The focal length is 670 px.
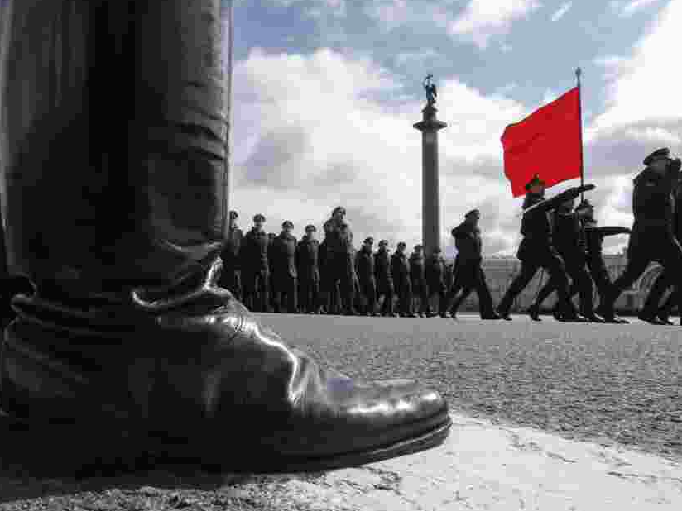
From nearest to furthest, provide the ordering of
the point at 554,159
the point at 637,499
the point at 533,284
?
the point at 637,499 < the point at 554,159 < the point at 533,284

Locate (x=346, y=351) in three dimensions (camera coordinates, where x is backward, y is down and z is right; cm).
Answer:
(-260, 37, 2)

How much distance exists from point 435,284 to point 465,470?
52.5 ft

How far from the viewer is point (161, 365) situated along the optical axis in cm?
69

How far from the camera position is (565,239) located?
807 cm

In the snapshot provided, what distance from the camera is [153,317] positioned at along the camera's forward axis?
70 cm

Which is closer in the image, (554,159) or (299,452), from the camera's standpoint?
(299,452)

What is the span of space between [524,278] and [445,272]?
11.8 metres

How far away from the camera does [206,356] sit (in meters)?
0.71

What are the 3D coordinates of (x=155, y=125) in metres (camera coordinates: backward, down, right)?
(-0.69, -0.13, -0.19)

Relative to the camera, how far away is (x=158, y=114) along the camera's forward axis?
69 centimetres

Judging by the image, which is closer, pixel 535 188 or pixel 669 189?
pixel 669 189

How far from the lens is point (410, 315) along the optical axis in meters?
13.7

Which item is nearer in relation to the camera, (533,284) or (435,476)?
(435,476)

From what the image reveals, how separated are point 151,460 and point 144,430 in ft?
0.12

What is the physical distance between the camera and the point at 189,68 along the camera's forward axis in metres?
0.72

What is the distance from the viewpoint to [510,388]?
150 centimetres

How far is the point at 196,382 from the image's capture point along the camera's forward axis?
0.69m

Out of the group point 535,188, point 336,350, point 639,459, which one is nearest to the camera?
point 639,459

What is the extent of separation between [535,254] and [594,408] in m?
6.75

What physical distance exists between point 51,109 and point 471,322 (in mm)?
6503

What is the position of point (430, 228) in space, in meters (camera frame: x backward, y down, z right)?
(-25.41, -1.02, 3.41)

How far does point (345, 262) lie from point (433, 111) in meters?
15.6
